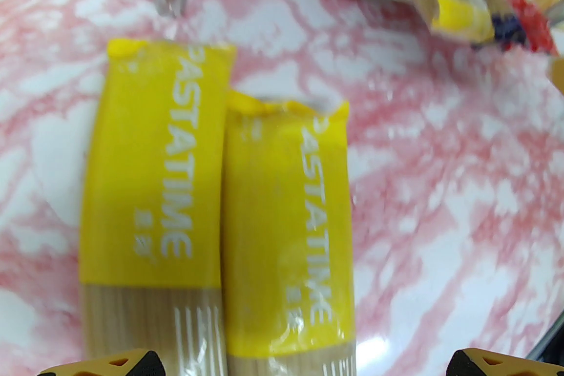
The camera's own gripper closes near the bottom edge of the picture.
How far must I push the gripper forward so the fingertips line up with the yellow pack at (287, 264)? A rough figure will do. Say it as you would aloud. eighty-three millimetres
